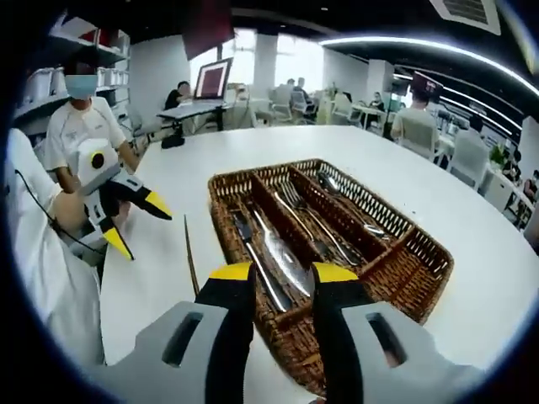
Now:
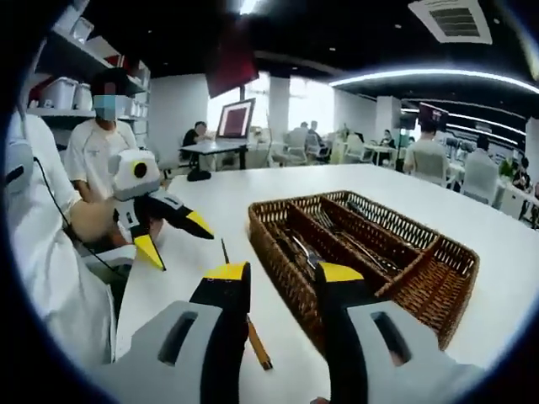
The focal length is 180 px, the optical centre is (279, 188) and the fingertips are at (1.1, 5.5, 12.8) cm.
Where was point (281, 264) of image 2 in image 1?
[238, 243]
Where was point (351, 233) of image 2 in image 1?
[317, 209]
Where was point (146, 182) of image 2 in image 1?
[104, 170]
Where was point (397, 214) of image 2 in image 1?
[370, 192]
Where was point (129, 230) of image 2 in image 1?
[98, 225]
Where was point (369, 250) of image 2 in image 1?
[333, 232]
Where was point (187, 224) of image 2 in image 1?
[148, 205]
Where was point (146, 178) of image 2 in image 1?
[104, 166]
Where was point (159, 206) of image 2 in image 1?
[122, 189]
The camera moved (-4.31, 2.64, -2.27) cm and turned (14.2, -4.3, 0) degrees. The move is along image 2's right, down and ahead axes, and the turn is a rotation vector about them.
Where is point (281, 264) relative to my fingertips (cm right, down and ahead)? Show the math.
Match in image 1: (238, 243)
Lens distortion: too large to triangulate
Estimated depth ≈ 19.1 cm
Right of the camera ≈ 0.2 cm
Down from the camera ≈ 8.7 cm
From the fingertips = (right, down, depth) - fingertips = (0.2, 8.7, 19.1) - (1.1, 5.5, 12.8) = (-0.9, 3.2, 6.3) cm
Is that point where the fingertips would close? no
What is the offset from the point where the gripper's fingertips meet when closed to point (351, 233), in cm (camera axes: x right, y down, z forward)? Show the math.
Match in image 1: (317, 209)
Lens distortion: too large to triangulate
Estimated depth ≈ 29.8 cm
Right of the camera ≈ 12.9 cm
Down from the camera ≈ 8.1 cm
From the fingertips = (right, down, depth) - fingertips = (12.9, 8.1, 29.8) - (1.1, 5.5, 12.8) = (11.8, 2.6, 17.0) cm
Is that point where the fingertips would close? no
